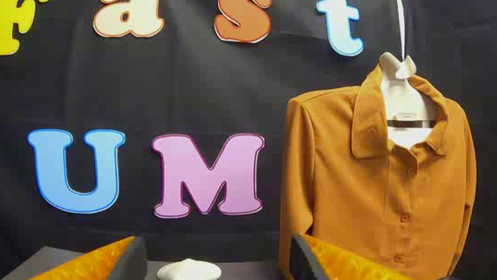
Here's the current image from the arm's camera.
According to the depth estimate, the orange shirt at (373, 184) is 45 centimeters from the camera.
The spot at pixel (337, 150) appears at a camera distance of 45 centimeters.
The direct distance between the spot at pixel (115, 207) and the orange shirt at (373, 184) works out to 77 centimeters.
